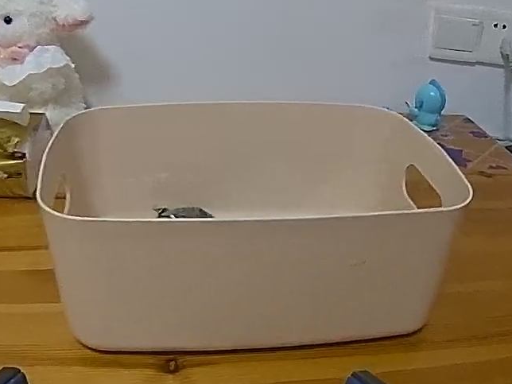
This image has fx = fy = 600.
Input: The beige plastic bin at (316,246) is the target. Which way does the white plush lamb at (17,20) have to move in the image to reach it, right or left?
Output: Right.
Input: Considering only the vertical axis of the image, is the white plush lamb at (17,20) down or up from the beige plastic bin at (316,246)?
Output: Up.
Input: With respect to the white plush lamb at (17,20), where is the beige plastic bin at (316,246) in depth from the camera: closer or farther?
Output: Closer.
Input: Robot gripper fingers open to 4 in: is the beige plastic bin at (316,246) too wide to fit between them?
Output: Yes.
